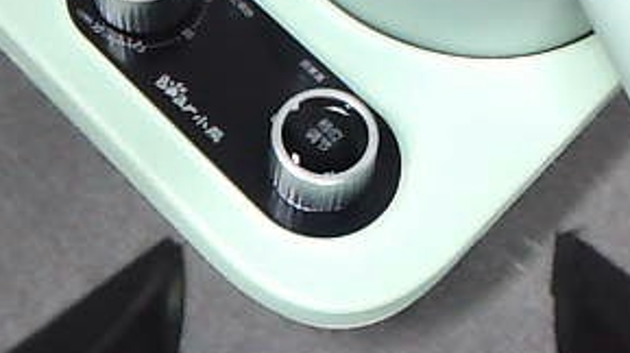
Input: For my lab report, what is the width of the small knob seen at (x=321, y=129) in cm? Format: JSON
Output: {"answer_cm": 3.1}
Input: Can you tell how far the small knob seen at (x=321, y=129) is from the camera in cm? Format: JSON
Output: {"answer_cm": 29.9}
